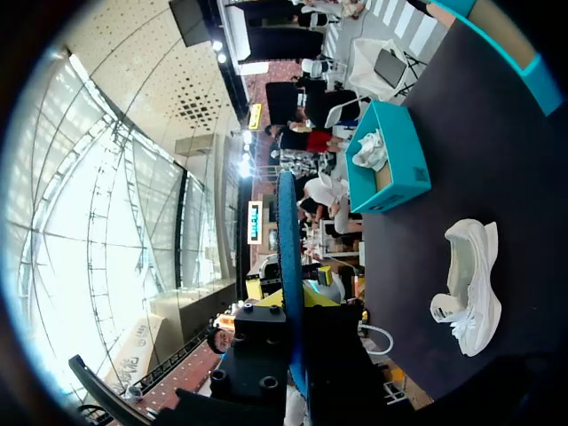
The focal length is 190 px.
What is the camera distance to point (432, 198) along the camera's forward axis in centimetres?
42.5

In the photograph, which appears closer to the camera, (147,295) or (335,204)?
(335,204)

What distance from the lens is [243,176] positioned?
697.6cm

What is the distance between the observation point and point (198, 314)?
4.835 m

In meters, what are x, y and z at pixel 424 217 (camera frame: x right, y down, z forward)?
(0.382, -0.002, 0.466)

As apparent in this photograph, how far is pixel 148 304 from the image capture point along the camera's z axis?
11.871 ft

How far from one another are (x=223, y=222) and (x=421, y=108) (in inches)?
271.14

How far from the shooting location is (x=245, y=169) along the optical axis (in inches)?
270.16

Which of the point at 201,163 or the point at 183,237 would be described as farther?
the point at 201,163

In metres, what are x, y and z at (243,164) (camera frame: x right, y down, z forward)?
(-2.052, -2.066, 6.771)

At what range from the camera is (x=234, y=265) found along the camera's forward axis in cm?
716.4

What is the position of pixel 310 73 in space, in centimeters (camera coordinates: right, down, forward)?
(27.7, -308.3, 308.4)

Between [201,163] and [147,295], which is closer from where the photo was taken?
[147,295]

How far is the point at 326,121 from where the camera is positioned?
188.5cm

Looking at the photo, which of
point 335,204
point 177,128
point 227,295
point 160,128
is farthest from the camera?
point 227,295

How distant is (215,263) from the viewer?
21.546 feet

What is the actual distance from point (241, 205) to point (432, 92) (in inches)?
291.67

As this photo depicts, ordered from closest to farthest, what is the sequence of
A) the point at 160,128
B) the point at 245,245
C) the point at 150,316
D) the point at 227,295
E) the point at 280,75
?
the point at 150,316 → the point at 160,128 → the point at 280,75 → the point at 227,295 → the point at 245,245

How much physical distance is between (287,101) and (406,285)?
6665 mm

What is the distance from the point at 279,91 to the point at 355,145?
6.336 meters

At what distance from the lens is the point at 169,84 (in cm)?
358.8

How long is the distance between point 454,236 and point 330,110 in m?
1.883

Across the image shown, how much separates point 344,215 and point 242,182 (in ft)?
18.251
